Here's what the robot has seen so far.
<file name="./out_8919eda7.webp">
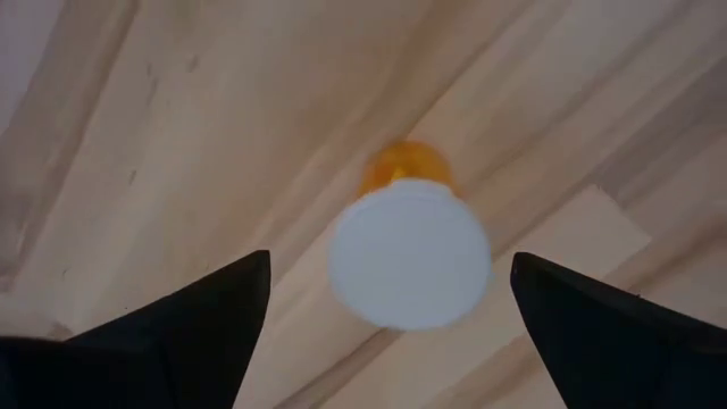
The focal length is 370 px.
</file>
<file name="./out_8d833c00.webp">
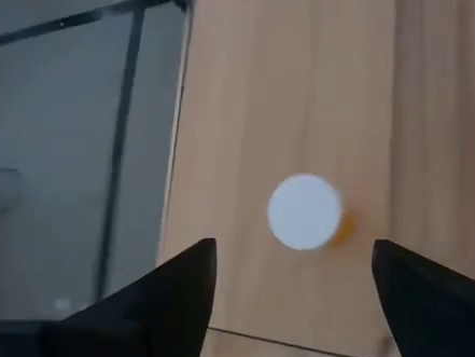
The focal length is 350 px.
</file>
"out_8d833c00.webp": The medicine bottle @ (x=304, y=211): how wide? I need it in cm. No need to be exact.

5

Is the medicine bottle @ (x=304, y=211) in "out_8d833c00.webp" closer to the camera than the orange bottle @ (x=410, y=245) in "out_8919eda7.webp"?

no

